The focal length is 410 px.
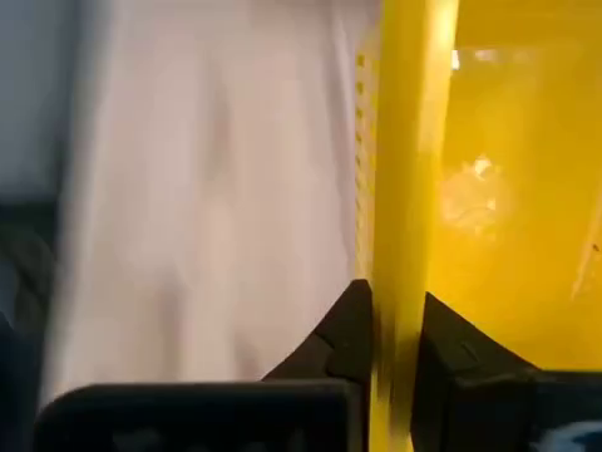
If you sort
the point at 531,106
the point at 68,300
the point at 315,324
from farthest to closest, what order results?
the point at 68,300, the point at 315,324, the point at 531,106

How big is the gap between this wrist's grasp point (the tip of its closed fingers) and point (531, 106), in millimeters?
136

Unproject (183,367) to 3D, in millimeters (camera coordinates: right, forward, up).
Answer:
(-77, 279, -94)

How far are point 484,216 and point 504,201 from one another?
1.3 centimetres

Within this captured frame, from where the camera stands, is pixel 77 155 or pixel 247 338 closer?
pixel 247 338

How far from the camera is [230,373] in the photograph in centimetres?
27.3

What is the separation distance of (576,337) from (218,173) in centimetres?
25.9

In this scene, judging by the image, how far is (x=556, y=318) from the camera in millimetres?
220

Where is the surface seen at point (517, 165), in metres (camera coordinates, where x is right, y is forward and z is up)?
(0.107, 0.190, 0.030)

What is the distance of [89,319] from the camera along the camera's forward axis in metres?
0.30

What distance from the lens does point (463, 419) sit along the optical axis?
52 millimetres

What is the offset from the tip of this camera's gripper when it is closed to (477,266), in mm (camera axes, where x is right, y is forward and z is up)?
(70, 98, -2)

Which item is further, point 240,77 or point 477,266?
point 240,77

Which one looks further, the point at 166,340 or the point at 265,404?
the point at 166,340

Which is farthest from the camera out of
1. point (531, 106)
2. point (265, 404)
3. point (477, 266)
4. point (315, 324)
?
point (315, 324)

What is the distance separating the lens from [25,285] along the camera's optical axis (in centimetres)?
31.3

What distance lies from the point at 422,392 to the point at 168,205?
0.27 metres

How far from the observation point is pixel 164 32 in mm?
352

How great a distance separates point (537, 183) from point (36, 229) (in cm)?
34.0

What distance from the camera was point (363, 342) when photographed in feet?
0.23

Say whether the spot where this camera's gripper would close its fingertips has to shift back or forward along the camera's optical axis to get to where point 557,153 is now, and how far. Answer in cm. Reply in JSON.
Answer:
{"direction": "forward", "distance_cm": 8.3}

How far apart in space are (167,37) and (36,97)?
0.12 metres

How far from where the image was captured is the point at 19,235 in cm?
32.0

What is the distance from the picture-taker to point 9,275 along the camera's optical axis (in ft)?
1.03

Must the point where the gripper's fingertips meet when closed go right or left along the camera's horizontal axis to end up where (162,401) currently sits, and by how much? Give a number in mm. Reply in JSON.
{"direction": "left", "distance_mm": 35}

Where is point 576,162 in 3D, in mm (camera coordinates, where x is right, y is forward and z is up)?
(141, 193, 32)

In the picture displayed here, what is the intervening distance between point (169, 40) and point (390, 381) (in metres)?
0.35
